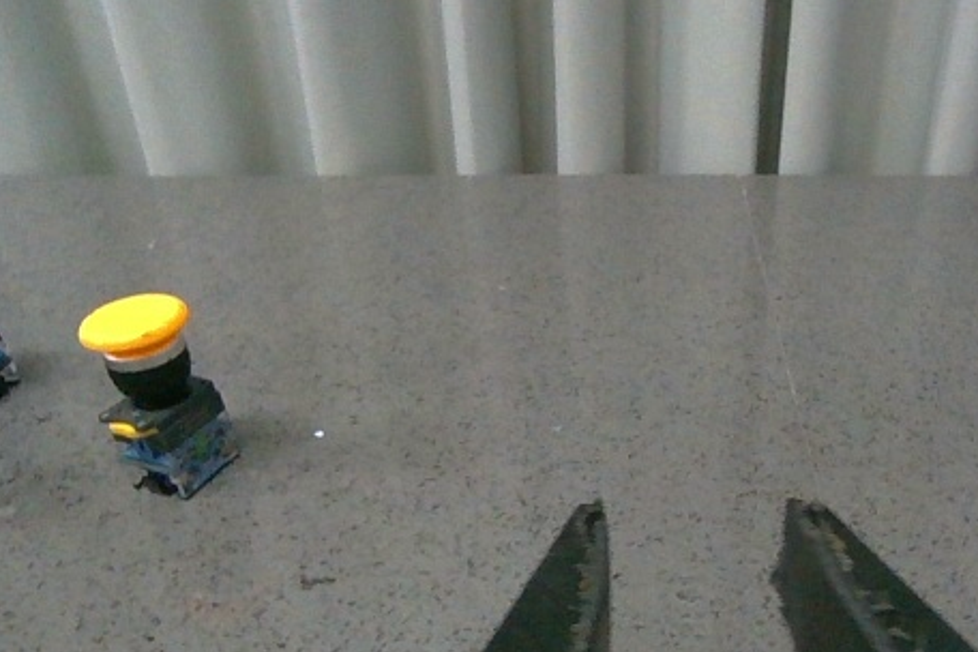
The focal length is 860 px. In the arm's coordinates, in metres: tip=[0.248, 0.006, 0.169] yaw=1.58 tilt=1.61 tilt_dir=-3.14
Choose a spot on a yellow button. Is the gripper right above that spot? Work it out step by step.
Yellow button: at (153, 391)
Spot straight below the gripper: below the picture
Offset right in the picture ≈ -0.181 m
Offset up in the picture ≈ 0.200 m
Picture right, in the arm's axes = (cos(yaw), sin(yaw)) = (cos(1.58), sin(1.58)) = (-0.009, 1.000)
Picture up, in the arm's axes = (-sin(yaw), cos(yaw)) = (-1.000, -0.009)
Move = offset right · picture right + offset up · picture up = -0.181 · (-0.009, 1.000) + 0.200 · (-1.000, -0.009) = (-0.198, -0.183) m
Goal = tip + move = (0.248, 0.006) + (-0.198, -0.183) = (0.050, -0.177) m
Distance to move = √((-0.198)² + (-0.183)²) = 0.270 m
Lined up (within 0.02 m)? 0.270 ≥ 0.02, so no
